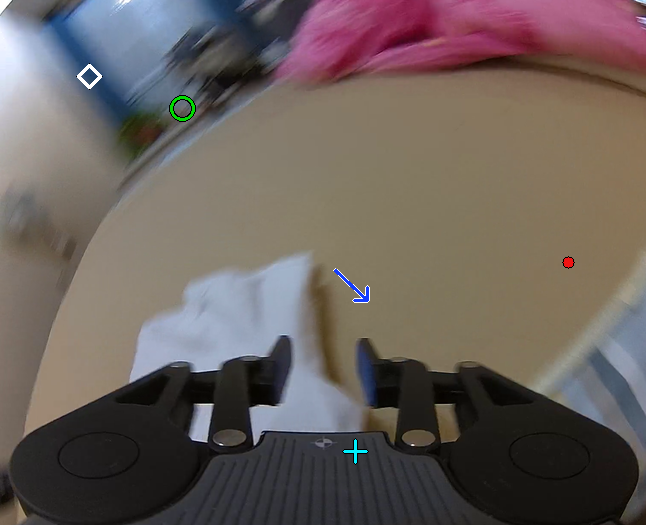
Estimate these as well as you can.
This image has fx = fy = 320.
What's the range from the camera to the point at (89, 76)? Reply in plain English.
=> The depth is 71.9 inches.
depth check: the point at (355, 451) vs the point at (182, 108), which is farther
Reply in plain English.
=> the point at (182, 108)
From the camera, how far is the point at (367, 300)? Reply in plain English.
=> The point at (367, 300) sits about 14.4 inches away.
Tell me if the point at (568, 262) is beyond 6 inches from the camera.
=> Yes.
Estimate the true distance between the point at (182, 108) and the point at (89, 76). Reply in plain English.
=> 42.9 inches
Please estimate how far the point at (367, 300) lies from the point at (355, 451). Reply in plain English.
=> It comes to 12.3 inches.
